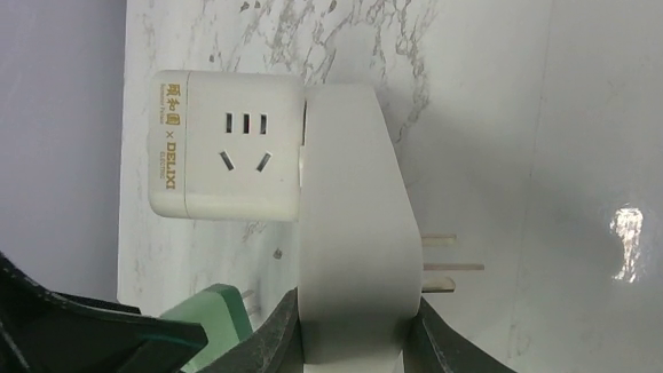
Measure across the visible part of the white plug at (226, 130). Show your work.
True size ≈ 5.5 cm
Edges: (222, 218), (229, 73)
Size in the image = √((229 - 222)² + (218 - 73)²) = 145 px
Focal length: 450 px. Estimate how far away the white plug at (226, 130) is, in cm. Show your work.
Distance = focal length · true size / size in the image = 450 · 5.5 / 145 = 17.1 cm
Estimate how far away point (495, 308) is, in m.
0.169
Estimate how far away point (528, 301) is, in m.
0.159
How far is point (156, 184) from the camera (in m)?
0.167
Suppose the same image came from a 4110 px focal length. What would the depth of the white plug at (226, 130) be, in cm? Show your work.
Distance = focal length · true size / size in the image = 4110 · 5.5 / 145 = 155.9 cm
